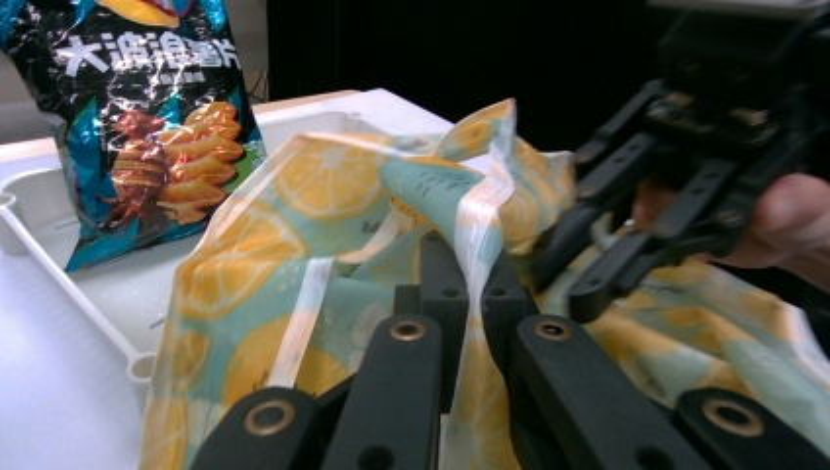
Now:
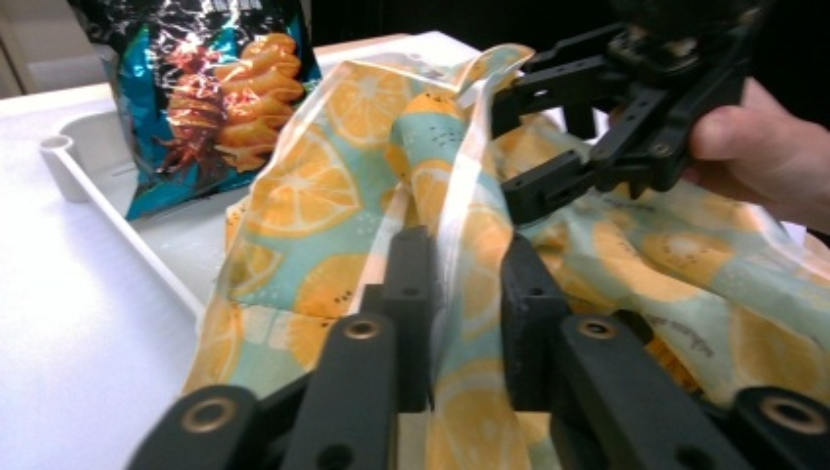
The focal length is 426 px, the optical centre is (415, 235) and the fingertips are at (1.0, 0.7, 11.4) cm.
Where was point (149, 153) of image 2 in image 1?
[92, 209]
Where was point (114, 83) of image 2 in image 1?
[61, 146]
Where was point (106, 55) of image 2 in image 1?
[55, 122]
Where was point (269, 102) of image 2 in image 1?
[209, 162]
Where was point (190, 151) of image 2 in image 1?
[132, 207]
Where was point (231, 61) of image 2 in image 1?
[175, 128]
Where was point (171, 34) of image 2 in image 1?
[118, 104]
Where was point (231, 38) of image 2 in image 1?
[176, 107]
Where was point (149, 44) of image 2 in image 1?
[97, 113]
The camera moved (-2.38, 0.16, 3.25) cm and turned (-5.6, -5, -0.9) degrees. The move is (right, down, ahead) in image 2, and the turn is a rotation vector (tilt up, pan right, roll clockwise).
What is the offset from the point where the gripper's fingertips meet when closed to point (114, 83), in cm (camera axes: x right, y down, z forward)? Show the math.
Match in image 1: (61, 146)
Lens distortion: small
With the camera's turn undone = (61, 146) rotated by (5.6, 5, 0.9) degrees = (114, 104)
Parallax in y = 104 - 83 = 21 px
Pixels from centre = 104 - 235 = -131 px
Depth = (focal length * move down - pixels from centre * move ahead) / parallax = (426 * 0.16 - (-131) * 3.25) / 21 = (68.16 - (-425.75)) / 21 = 493.91 / 21 = 23.5 cm
Right of the camera ≈ -16.8 cm
Down from the camera ≈ -8.5 cm
Offset = (right, down, depth) - fingertips = (-16.8, -8.5, 23.5) - (1.0, 0.7, 11.4) = (-17.8, -9.2, 12.1) cm
Between the fingers? no
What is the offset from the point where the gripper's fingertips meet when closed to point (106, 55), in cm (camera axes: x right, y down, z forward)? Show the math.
Match in image 1: (55, 122)
Lens distortion: small
With the camera's turn undone = (55, 122) rotated by (5.6, 5, 0.9) degrees = (107, 80)
Parallax in y = 80 - 55 = 25 px
Pixels from centre = 80 - 235 = -155 px
Depth = (focal length * move down - pixels from centre * move ahead) / parallax = (426 * 0.16 - (-155) * 3.25) / 25 = (68.16 - (-503.75)) / 25 = 571.91 / 25 = 22.9 cm
Right of the camera ≈ -16.8 cm
Down from the camera ≈ -9.8 cm
Offset = (right, down, depth) - fingertips = (-16.8, -9.8, 22.9) - (1.0, 0.7, 11.4) = (-17.8, -10.5, 11.5) cm
Between the fingers? no
